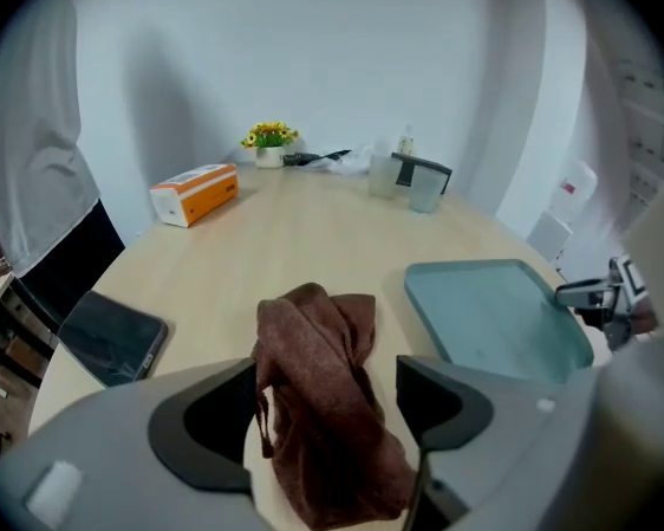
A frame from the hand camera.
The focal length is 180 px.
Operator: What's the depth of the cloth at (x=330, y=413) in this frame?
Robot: About 8.6 cm from the camera.
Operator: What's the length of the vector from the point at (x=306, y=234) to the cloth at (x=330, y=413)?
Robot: My estimate is 22.8 cm.
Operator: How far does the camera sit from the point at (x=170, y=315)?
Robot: Roughly 13.6 cm.
